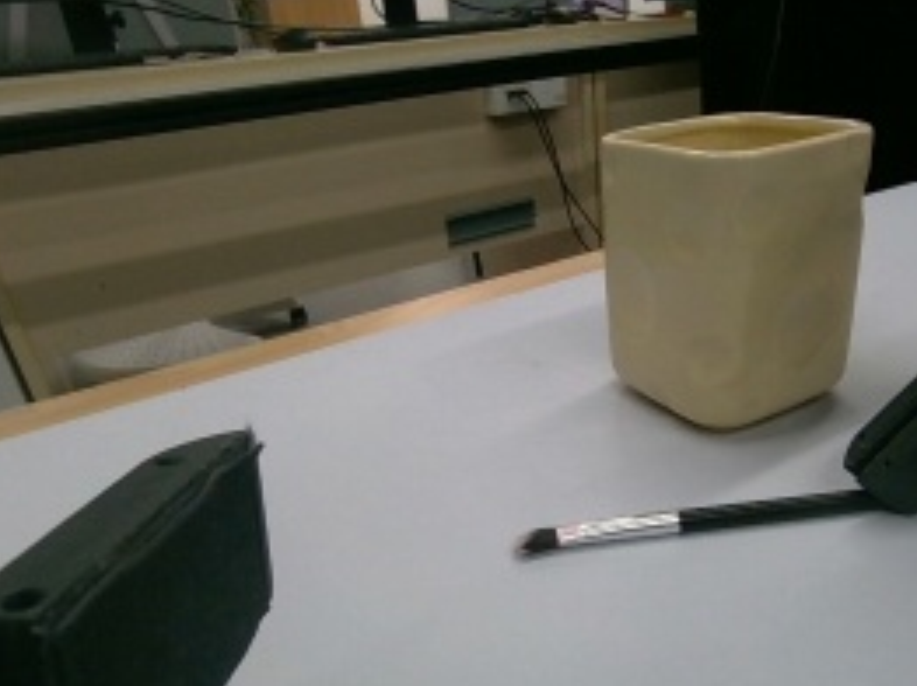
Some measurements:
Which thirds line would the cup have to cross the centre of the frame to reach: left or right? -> Left
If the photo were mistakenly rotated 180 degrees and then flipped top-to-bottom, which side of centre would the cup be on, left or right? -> Left
